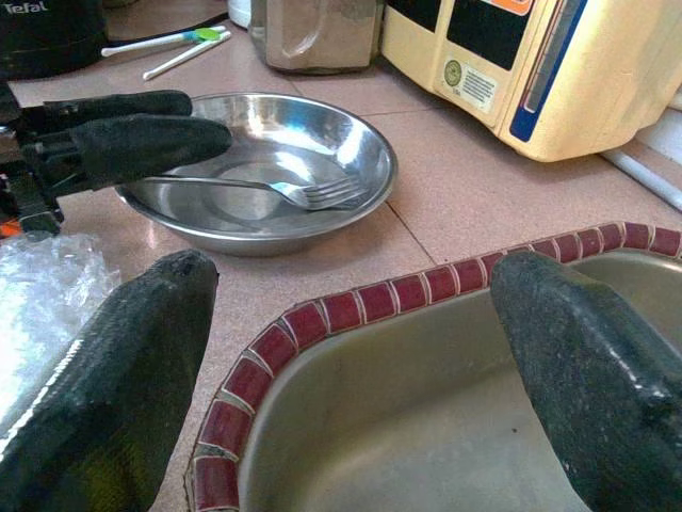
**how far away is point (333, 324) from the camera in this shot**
205 mm or so.

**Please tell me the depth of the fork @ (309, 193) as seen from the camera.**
263 mm from the camera.

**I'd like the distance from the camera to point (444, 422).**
About 308 mm from the camera.

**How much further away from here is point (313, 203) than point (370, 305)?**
Point (313, 203) is 45 mm farther back.

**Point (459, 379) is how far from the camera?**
It's roughly 298 mm from the lens.

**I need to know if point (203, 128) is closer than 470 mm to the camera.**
yep

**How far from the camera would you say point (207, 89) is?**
Around 383 mm.

